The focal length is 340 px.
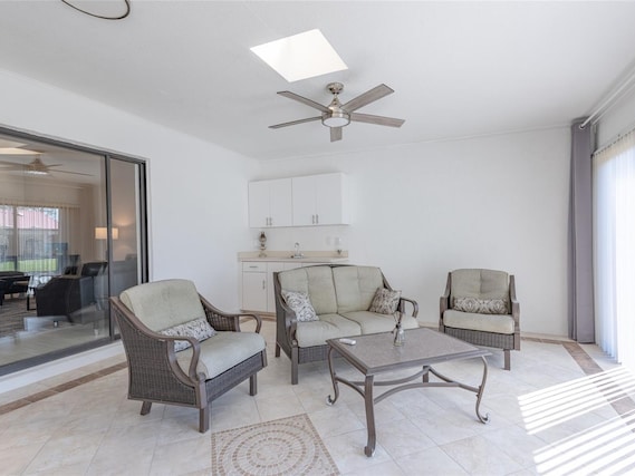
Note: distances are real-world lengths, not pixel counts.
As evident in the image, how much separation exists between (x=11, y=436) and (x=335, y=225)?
4174mm

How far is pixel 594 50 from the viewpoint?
242cm

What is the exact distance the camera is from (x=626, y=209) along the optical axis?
9.96 ft

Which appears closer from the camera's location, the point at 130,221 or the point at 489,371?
the point at 489,371

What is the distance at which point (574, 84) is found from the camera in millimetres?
2957

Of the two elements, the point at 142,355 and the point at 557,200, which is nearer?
the point at 142,355

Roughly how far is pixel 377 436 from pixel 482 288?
7.80ft

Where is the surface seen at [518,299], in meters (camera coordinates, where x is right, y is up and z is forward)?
(2.62, -0.80, 4.29)

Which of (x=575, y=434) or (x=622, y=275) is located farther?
(x=622, y=275)

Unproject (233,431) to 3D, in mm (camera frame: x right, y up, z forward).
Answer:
(-556, -1298, 2276)

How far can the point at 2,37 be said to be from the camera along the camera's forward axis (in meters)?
2.39

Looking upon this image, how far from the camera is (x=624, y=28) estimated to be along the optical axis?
2.15m

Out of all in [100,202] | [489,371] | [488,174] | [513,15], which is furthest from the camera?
[488,174]

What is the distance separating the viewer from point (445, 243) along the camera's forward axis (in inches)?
185

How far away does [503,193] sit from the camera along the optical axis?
437cm

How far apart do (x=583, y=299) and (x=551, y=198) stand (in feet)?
4.12

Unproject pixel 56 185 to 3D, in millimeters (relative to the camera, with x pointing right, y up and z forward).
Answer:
(-2586, 521, 3451)

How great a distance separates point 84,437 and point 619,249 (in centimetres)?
471

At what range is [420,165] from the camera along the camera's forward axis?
4.85 meters

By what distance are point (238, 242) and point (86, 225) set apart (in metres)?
2.31

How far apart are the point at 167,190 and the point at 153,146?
540mm

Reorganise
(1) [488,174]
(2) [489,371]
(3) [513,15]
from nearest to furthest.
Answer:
(3) [513,15], (2) [489,371], (1) [488,174]

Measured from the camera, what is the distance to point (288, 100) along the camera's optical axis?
3342 millimetres
